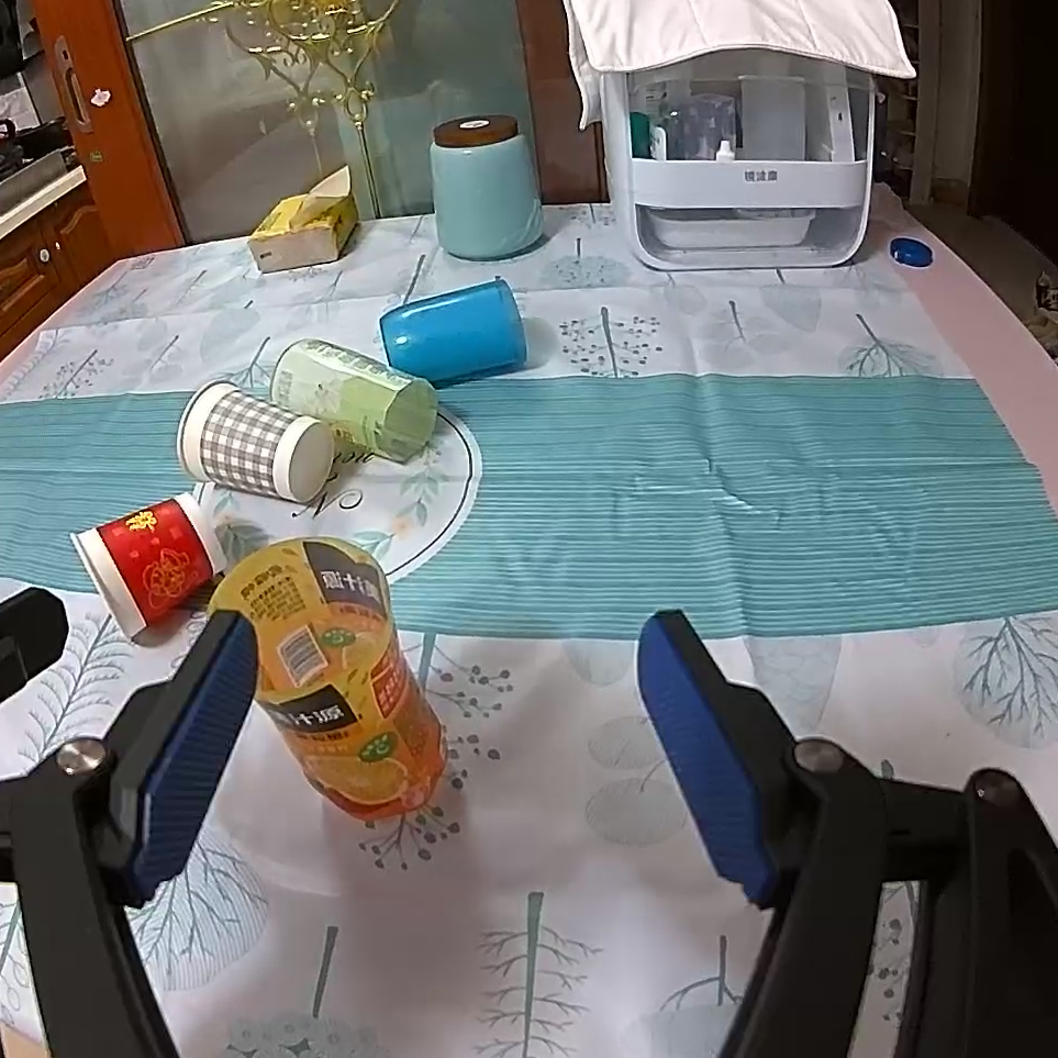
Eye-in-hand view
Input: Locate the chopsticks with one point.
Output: I don't see any chopsticks in this image.
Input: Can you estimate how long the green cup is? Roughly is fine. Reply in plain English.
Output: The actual length of the green cup is close to 120 millimeters.
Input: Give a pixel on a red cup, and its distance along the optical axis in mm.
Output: 147,557, 346 millimeters
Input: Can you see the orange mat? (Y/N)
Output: N
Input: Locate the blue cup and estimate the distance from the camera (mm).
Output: 455,333, 488 millimeters
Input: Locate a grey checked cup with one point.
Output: 253,438
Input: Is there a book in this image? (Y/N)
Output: N
